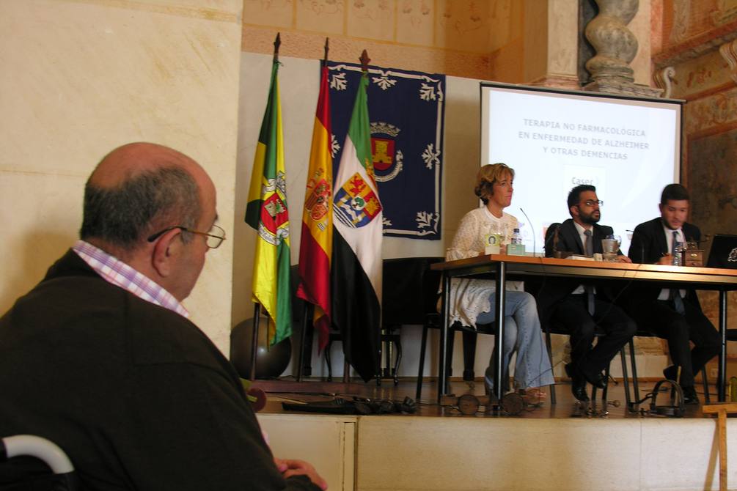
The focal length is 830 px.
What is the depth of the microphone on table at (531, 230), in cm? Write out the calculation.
Opposite edges: (521, 206), (536, 256)
Actual size ~ 41.9 cm
Apparent size = sqrt((536 - 521)**2 + (256 - 206)**2) = 52 px
Distance from the camera = focal length * actual size / apparent size = 830 * 41.9 / 52 = 668.8 cm
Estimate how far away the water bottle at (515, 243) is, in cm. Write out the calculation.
Opposite edges: (515, 227), (516, 255)
Actual size ~ 14.2 cm
Apparent size = sqrt((516 - 515)**2 + (255 - 227)**2) = 28 px
Distance from the camera = focal length * actual size / apparent size = 830 * 14.2 / 28 = 420.9 cm
